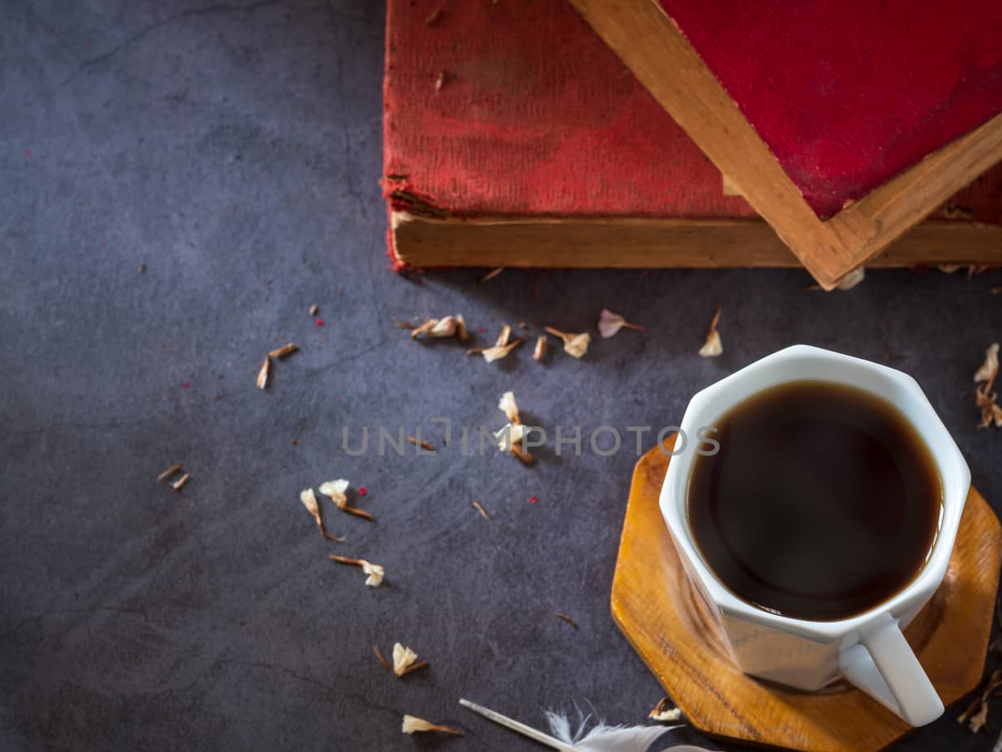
Input: Judging by the image, how wide do you think the white ceramic cup at (x=852, y=635) is? Give it in metres.
Output: ~0.075 m.
Input: Okay, and how long is the white ceramic cup at (x=852, y=635)? Give it in metres.
Output: ~0.107 m.
Input: need width of the cup rim at (x=735, y=395)
Give it in metres.
Output: ~0.079 m.
Input: Which sits in front relative to the camera, the cup rim at (x=735, y=395) or the wooden octagonal coaster at (x=768, y=704)?
Output: The cup rim.
Input: Could you tell me whether the wooden octagonal coaster at (x=768, y=704) would fit into a gap 0.08 m wide?
Output: No.
Input: With the gripper opened to 0.04 m, will the black coffee in cup at (x=815, y=500) fit between the fingers?
Output: No.
